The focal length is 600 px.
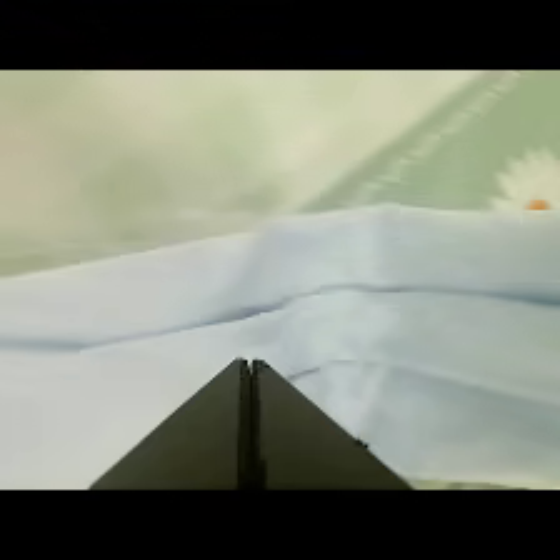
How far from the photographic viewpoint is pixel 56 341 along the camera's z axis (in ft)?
1.035

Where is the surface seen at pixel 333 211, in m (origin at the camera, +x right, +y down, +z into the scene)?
(0.048, -0.051, 0.392)

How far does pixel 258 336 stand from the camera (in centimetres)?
37.7

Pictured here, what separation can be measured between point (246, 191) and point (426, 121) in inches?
6.07

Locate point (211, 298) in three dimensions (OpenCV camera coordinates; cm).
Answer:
(-2.9, 0.5, 35.7)

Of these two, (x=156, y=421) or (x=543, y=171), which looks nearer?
(x=156, y=421)

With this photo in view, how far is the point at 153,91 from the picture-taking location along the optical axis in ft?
1.042

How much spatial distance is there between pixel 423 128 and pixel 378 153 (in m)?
0.046

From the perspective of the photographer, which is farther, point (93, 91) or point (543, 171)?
point (543, 171)

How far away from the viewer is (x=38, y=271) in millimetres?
305

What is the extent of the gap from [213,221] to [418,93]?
0.180 meters

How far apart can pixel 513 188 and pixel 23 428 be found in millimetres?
397

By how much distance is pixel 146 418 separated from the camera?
34.8 centimetres

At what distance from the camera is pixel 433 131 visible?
0.428m

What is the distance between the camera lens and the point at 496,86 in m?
0.456

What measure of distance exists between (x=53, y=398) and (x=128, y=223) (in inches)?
4.01

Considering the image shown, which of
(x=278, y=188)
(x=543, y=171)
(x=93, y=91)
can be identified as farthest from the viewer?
(x=543, y=171)

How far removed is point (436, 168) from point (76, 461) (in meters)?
0.310

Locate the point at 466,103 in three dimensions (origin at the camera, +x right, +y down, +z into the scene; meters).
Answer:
(0.151, -0.137, 0.442)

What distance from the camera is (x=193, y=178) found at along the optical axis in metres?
0.338

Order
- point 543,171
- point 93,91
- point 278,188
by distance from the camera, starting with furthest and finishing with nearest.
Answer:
1. point 543,171
2. point 278,188
3. point 93,91

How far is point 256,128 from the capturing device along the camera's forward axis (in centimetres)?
35.3
